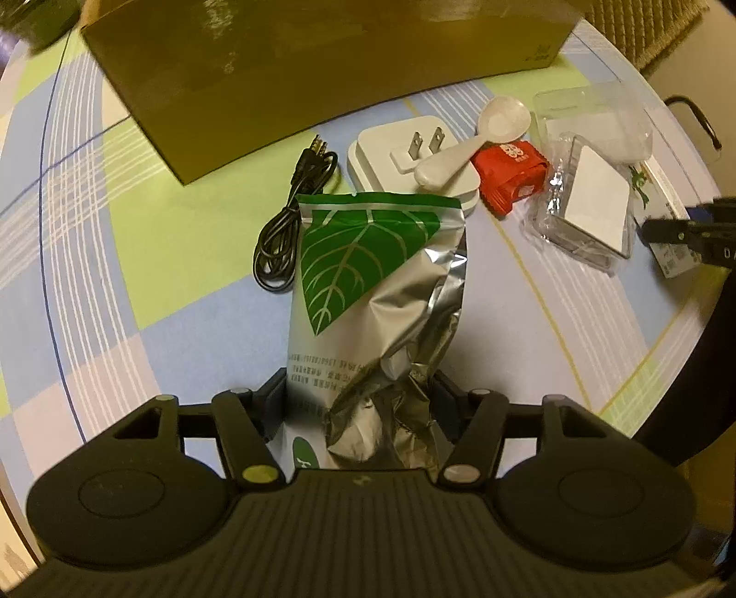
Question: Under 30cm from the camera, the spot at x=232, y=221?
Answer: yes

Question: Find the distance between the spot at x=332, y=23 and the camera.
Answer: 12.5cm

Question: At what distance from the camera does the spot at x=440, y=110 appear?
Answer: 21.6cm

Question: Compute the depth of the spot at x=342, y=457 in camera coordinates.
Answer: 11.1cm

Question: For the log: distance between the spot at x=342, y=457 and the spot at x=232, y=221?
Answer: 13.9cm

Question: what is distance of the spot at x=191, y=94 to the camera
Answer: 12.5cm

